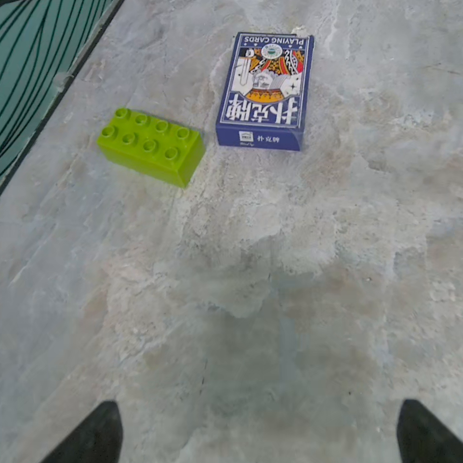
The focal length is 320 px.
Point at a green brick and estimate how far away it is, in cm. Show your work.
Pixel: (152, 151)
Opposite edges: (104, 126), (198, 163)
Size in the image = √((198 - 104)² + (163 - 126)²) = 101 px
Physical size ≈ 7.2 cm
Depth = focal length · physical size / size in the image = 320 · 7.2 / 101 = 22.8 cm
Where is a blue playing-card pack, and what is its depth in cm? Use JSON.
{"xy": [265, 88], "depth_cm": 23.7}
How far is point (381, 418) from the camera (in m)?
0.162
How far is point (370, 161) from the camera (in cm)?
22.5
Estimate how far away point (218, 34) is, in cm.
29.6
